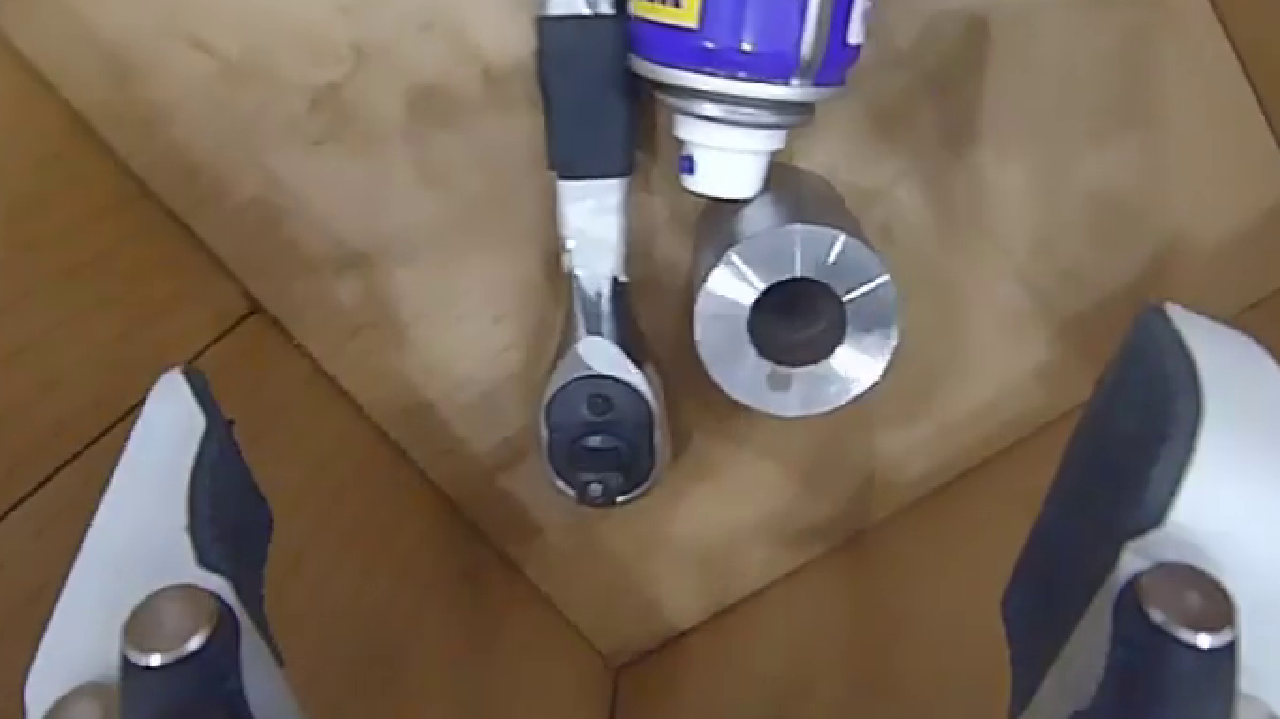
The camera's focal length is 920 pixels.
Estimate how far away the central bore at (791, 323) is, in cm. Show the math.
Actual size ≈ 2.0 cm
Edges: (747, 323), (845, 323)
Size in pixels = 845 - 747 = 98 px
Distance = focal length × actual size / size in pixels = 920 × 2.0 / 98 = 18.8 cm
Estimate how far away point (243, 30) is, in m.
0.203
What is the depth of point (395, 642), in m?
0.202
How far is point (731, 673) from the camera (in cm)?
23.9
